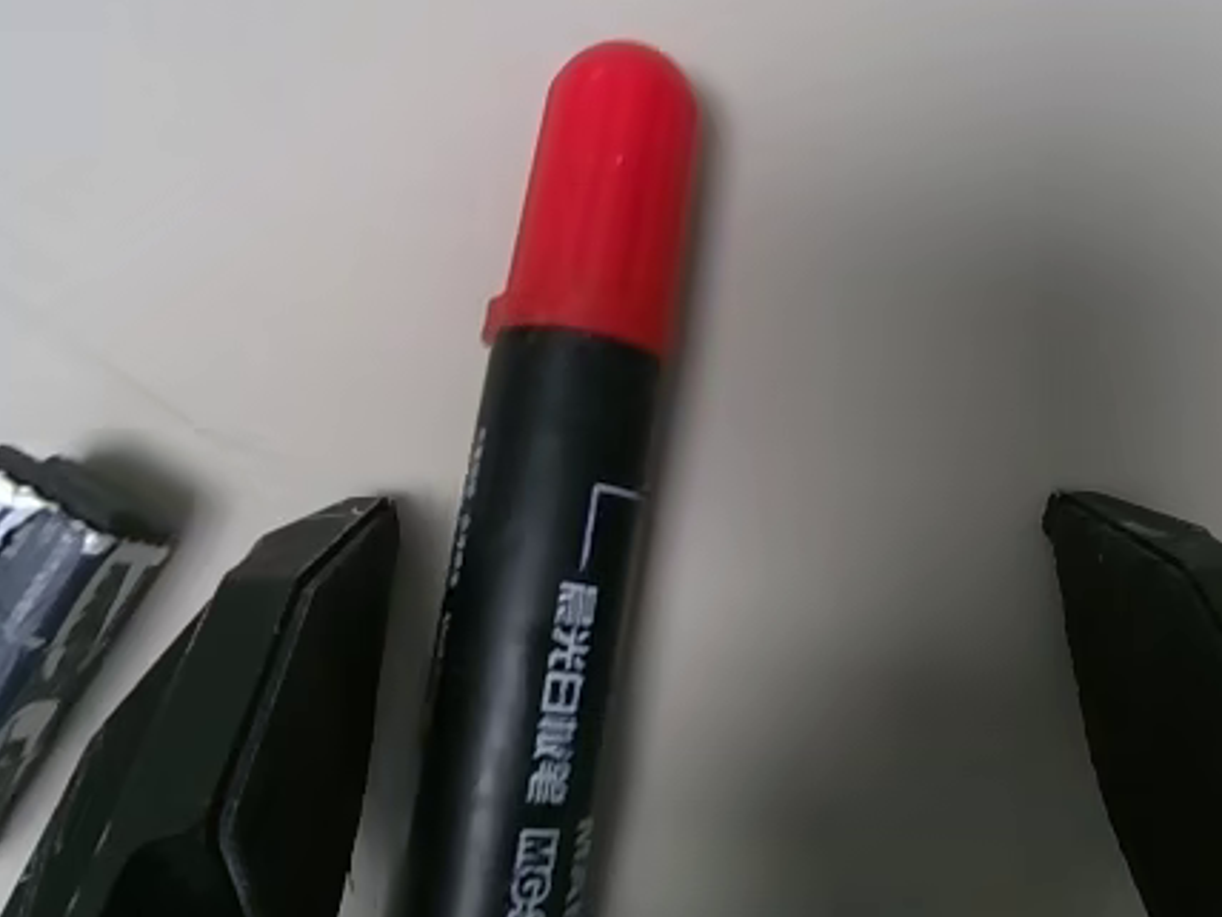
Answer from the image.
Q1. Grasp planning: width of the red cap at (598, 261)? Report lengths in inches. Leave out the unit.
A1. 0.7

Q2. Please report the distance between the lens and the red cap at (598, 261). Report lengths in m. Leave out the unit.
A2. 0.111

